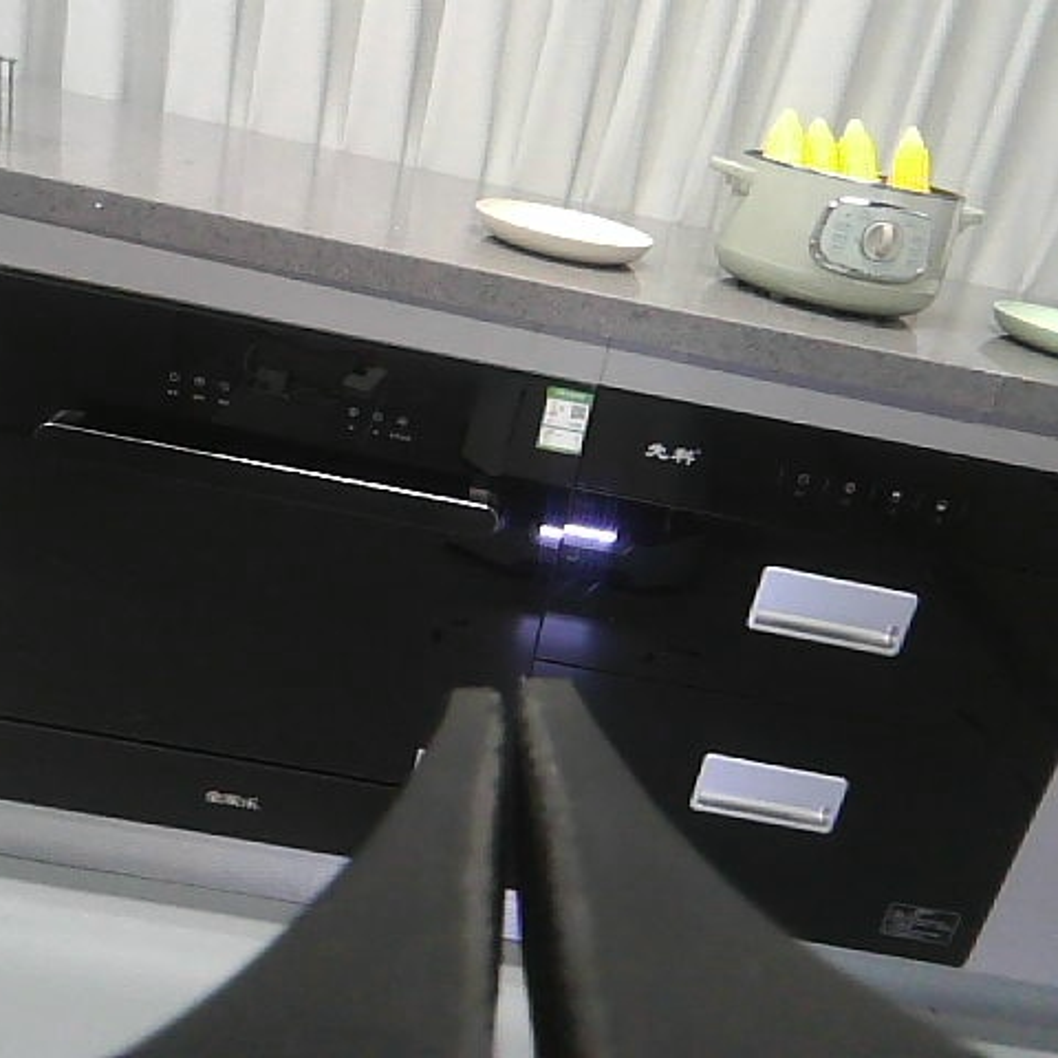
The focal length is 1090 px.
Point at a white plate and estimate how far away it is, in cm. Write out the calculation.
Location: (620, 241)
Edges: (479, 215), (645, 251)
Size in the image = √((645 − 479)² + (251 − 215)²) = 170 px
Real size ≈ 17.6 cm
Depth = focal length × real size ÷ size in the image = 1090 × 17.6 ÷ 170 = 112.8 cm
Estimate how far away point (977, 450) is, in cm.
106.8
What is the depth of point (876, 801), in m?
1.232
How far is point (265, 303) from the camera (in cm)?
102.8
